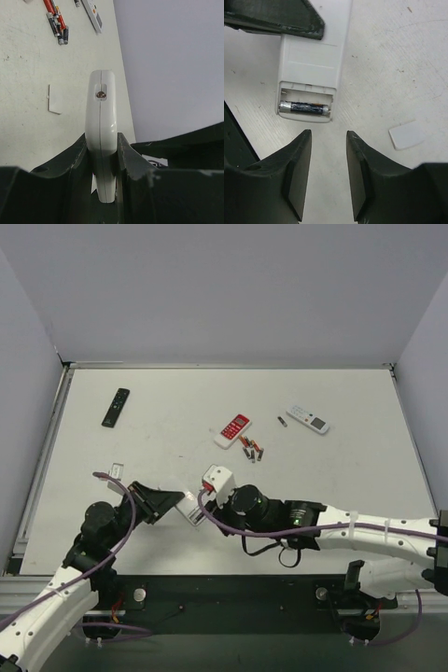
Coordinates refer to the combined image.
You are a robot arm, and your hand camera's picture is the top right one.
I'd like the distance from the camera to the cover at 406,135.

approx. 287 mm

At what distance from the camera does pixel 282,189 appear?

approx. 65 mm

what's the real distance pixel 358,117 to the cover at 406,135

approx. 79 mm

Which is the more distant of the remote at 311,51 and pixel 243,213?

the remote at 311,51

